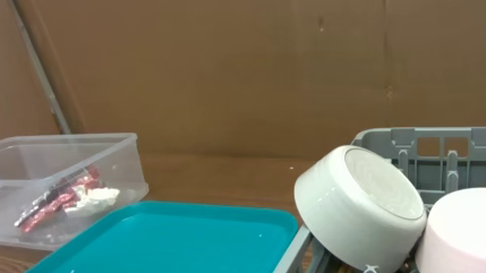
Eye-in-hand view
How wide is the bowl at pixel (359,202) from the gripper's point of view in cm?

10.0

How far away from the viewer does the bowl at pixel (359,202) sit in cm?

26.7

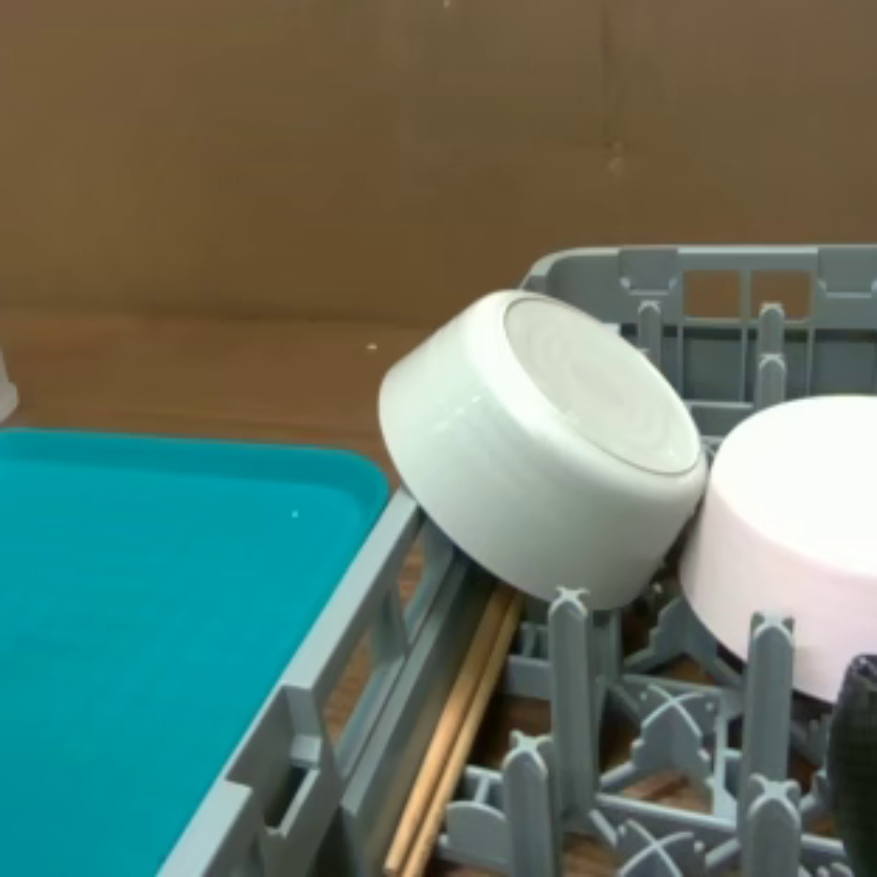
How far away from the viewer does the wooden stick at pixel (451,718) sit in cm?

29.0

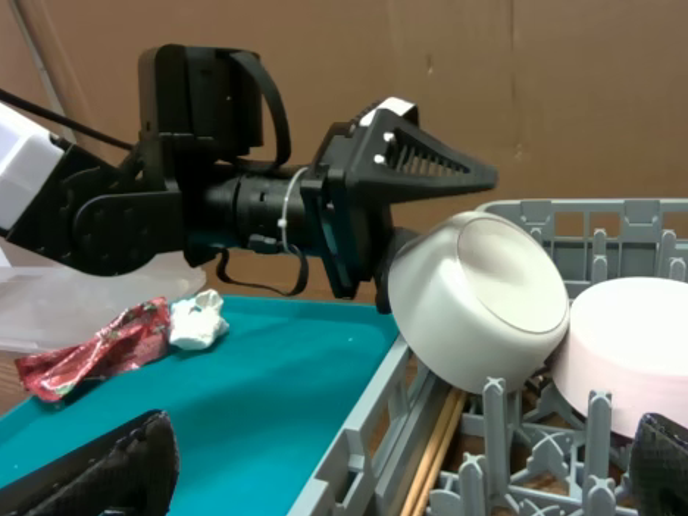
How far away from the viewer does the grey dish rack sit in cm?

20.9

